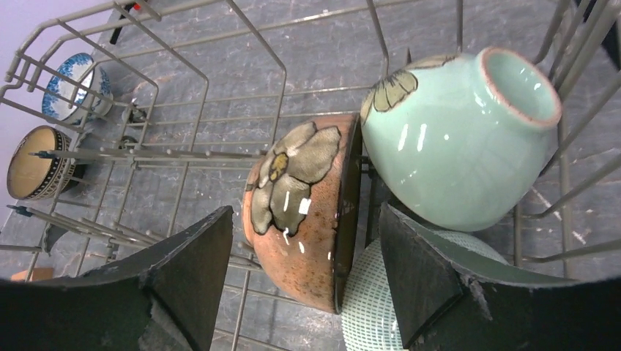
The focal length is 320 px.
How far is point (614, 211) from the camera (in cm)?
22.4
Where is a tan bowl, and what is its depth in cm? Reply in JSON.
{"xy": [302, 186], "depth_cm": 16.0}
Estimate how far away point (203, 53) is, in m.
0.453
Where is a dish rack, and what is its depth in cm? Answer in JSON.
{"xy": [162, 142], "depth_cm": 43.7}
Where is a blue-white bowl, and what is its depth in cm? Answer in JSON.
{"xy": [57, 107], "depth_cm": 50.0}
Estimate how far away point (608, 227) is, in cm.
22.3
